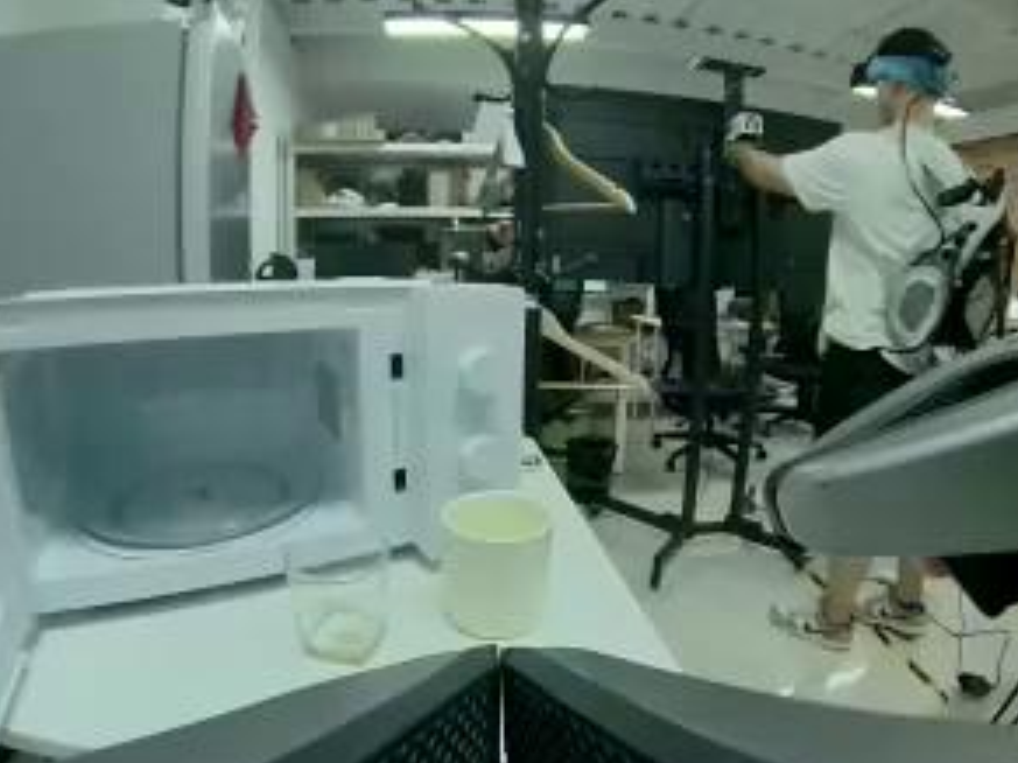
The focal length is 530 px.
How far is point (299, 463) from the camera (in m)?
0.586
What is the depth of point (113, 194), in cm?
75.7
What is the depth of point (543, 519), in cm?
40.6
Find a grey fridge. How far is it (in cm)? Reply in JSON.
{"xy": [82, 155], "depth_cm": 72.4}
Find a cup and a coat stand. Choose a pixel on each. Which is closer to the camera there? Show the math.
Cup: pixel (498, 558), depth ≈ 36.0 cm
Coat stand: pixel (540, 92), depth ≈ 84.0 cm
Compare the depths: 36.0 < 84.0
Answer: cup
